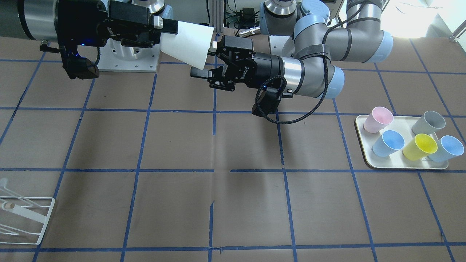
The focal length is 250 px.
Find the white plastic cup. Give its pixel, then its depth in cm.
(191, 44), 43.9 cm
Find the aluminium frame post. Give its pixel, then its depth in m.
(216, 6), 1.085 m
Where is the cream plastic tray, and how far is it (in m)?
(387, 141), 0.895 m
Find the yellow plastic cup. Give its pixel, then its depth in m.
(423, 145), 0.884 m
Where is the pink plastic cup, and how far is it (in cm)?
(380, 117), 93.9 cm
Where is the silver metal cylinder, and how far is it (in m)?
(252, 31), 1.177 m
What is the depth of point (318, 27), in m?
0.573
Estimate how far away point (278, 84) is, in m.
0.531
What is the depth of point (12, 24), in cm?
37.9
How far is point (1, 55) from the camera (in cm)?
105.6
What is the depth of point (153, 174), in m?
0.837
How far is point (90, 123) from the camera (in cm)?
92.2
